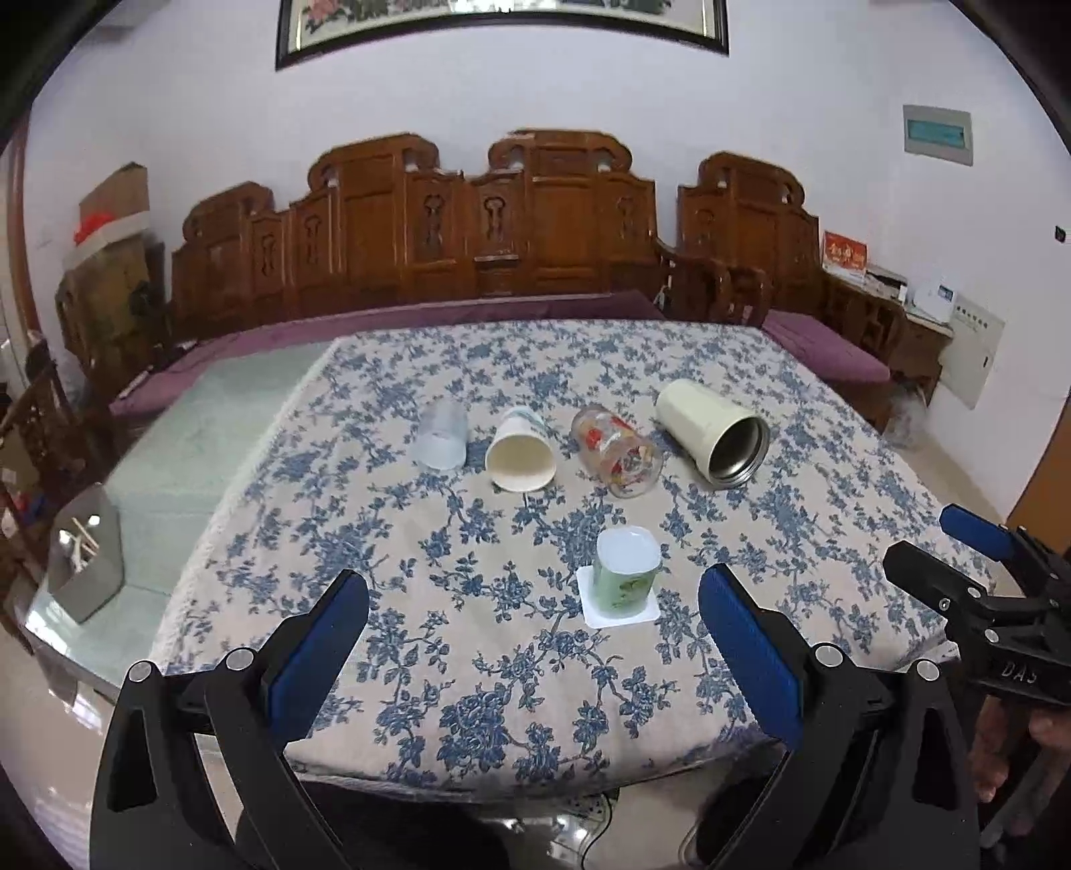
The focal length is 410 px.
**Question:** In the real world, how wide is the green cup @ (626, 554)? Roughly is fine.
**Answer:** 5 cm

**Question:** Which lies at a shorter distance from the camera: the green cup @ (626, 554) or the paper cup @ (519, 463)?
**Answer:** the green cup

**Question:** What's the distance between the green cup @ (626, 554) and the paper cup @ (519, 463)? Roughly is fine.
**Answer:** 17 cm

